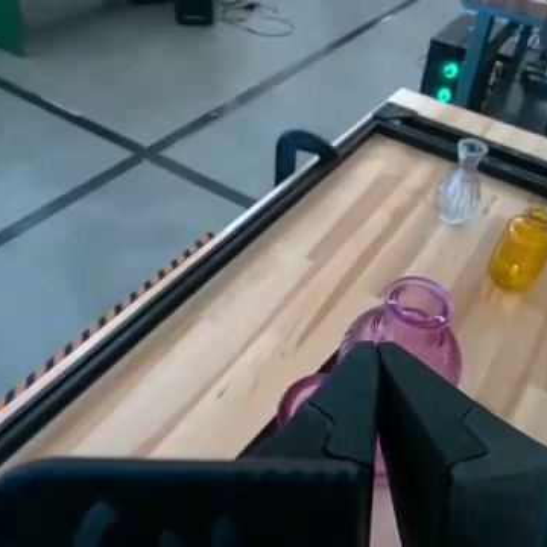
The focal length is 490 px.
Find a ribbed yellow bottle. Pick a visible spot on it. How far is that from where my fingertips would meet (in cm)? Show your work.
Where the fingertips would meet: pixel (381, 363), depth ≈ 11.0 cm
Ribbed yellow bottle: pixel (526, 245), depth ≈ 56.9 cm
Forward = object depth − fingertip depth = 56.9 − 11.0 = 45.9 cm
Right of the fingertips ≈ 21.1 cm
Down from the fingertips ≈ -5.6 cm
Straight-line distance = √(forward² + right² + down²) = √(45.9² + 21.1² + (-5.6)²) = 50.8 cm
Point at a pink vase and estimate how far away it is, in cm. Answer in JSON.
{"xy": [426, 304], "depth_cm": 22.0}
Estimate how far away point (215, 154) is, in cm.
228.7
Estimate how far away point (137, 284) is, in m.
1.687
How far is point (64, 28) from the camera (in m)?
3.099
